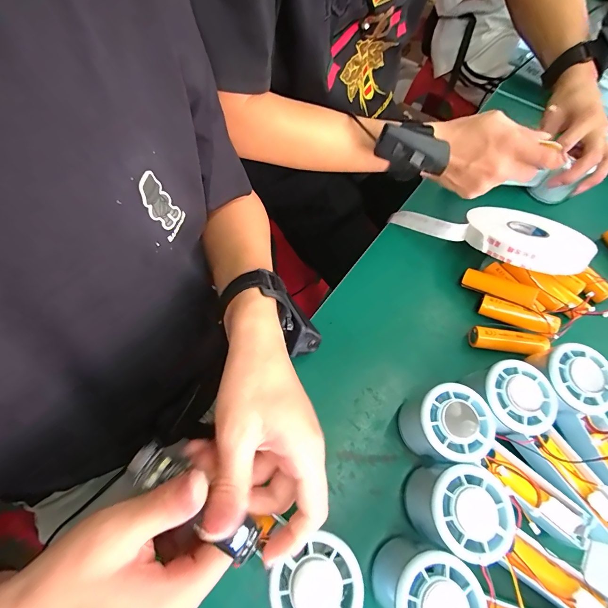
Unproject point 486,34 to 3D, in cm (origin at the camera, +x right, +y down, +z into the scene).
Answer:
(54.1, -80.1, 98.1)

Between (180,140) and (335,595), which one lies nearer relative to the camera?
(335,595)

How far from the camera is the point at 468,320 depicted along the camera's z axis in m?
0.364

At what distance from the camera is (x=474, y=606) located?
20.4 centimetres

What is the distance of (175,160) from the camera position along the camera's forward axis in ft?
0.765

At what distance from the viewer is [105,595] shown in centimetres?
16.3

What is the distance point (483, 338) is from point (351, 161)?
0.761 feet

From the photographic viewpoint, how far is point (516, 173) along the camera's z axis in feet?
1.136

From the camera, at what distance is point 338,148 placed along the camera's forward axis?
1.179 ft

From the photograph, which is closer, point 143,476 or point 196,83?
point 143,476

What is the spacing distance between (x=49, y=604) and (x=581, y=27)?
2.369 ft

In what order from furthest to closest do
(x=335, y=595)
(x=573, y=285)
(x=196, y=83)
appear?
(x=573, y=285) → (x=196, y=83) → (x=335, y=595)

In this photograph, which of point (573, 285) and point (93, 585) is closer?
point (93, 585)

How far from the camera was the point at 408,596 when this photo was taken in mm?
202

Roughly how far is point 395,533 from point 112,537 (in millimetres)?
209

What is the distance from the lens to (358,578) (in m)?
0.205

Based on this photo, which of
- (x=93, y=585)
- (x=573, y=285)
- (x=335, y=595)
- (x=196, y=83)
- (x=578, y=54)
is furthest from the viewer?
(x=578, y=54)

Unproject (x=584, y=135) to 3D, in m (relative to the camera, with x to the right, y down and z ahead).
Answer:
(0.313, -0.188, 0.369)

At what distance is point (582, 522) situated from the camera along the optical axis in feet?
0.825

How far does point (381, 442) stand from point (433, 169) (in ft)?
0.879

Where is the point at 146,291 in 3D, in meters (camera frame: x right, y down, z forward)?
(-0.111, -0.009, 0.234)

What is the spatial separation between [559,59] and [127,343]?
0.604 meters

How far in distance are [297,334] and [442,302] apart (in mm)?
190
